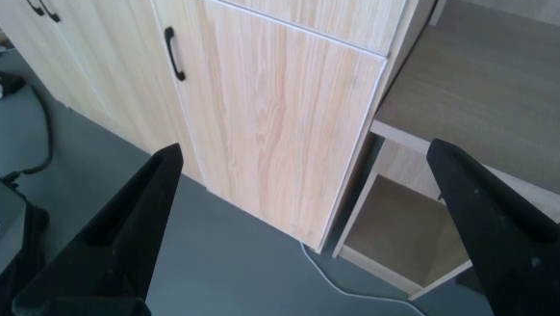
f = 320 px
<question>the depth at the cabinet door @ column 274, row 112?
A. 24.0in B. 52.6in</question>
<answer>A</answer>
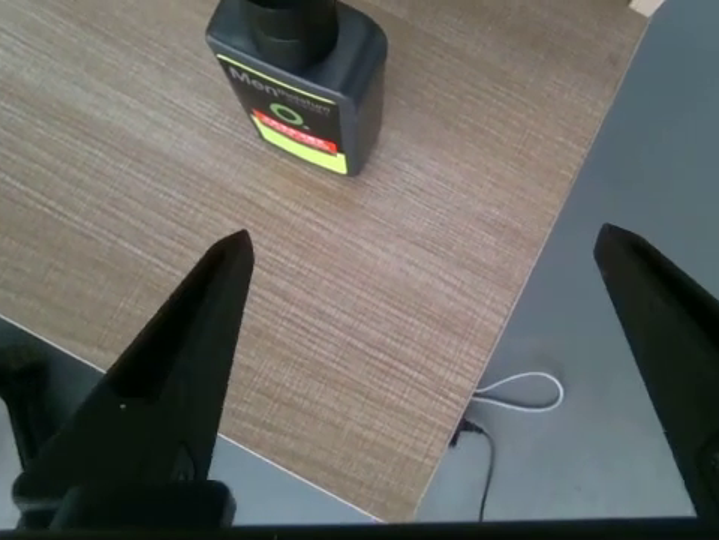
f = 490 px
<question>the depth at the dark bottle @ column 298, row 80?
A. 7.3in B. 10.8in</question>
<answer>A</answer>
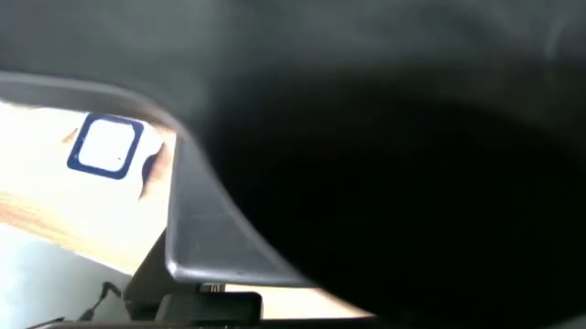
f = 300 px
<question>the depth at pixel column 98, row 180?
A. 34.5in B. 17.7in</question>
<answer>B</answer>
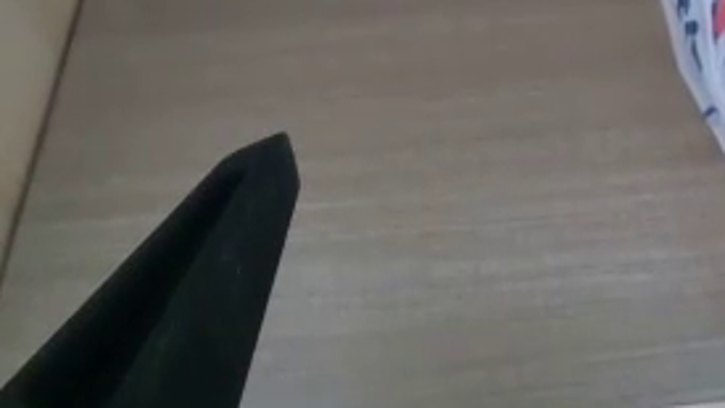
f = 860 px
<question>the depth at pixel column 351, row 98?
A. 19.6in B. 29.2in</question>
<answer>A</answer>
